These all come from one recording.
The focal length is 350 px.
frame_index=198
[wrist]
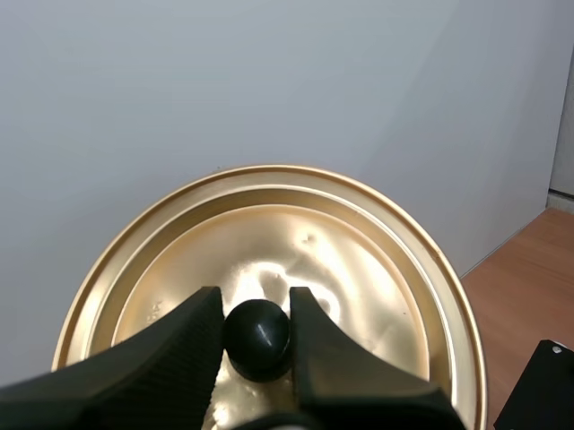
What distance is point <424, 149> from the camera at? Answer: 43.7 centimetres.
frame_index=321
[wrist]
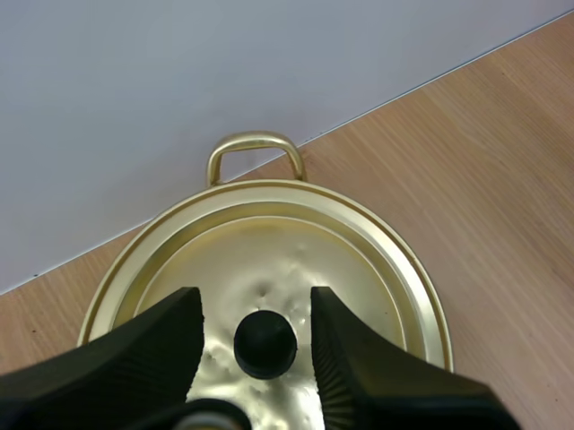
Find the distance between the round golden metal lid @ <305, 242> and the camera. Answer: 18.3 centimetres.
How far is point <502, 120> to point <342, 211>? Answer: 21.6 centimetres.
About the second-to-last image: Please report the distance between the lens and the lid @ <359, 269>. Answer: 15.9 centimetres.
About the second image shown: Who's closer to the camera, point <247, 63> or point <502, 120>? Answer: Point <247, 63>.
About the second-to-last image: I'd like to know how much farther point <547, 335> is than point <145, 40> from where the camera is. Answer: 26.8 centimetres.
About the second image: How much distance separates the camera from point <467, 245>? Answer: 26.1 centimetres.
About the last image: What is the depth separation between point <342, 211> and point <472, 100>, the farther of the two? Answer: 12.7 centimetres.
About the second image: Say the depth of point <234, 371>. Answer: 15.7 centimetres.
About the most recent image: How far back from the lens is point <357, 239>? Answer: 18.4 centimetres.
